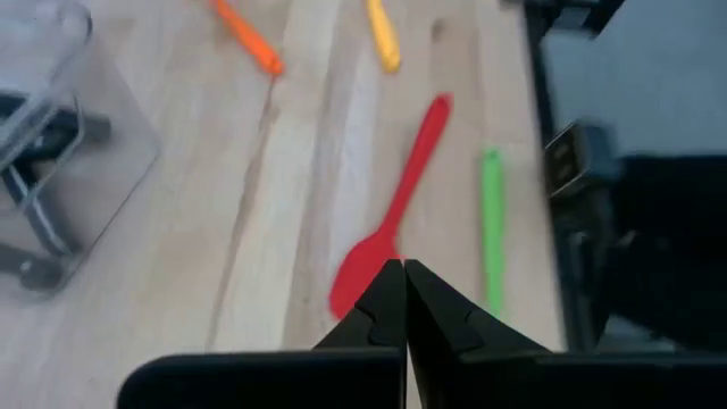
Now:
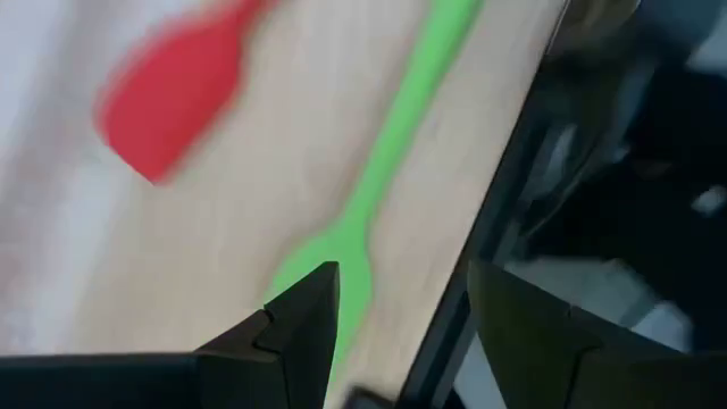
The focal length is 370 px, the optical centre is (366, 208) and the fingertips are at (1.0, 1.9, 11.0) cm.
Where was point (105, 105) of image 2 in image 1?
[330, 299]
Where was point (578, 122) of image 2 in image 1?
[583, 230]
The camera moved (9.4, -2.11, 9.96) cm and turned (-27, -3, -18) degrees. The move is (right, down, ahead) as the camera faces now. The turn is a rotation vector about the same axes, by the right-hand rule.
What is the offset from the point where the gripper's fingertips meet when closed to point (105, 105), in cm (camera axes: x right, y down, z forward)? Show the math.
Match in image 1: (330, 299)
Lens distortion: small
Without the rotation = (330, 299) rotated by (27, 3, 18) degrees = (351, 112)
Disparity in x = 351 - 105 = 246 px
Pixels from centre = 351 - 366 = -15 px
Depth = (focal length * move right - pixels from centre * move ahead) / disparity = (370 * 9.4 - (-15) * 9.96) / 246 = (3478 - (-149.4)) / 246 = 3627.4 / 246 = 14.7 cm
Right of the camera ≈ -10.5 cm
Down from the camera ≈ -4.2 cm
From the fingertips = (right, down, depth) - fingertips = (-10.5, -4.2, 14.7) - (1.0, 1.9, 11.0) = (-11.5, -6.1, 3.7) cm
Would closing now pinch that exact spot? no
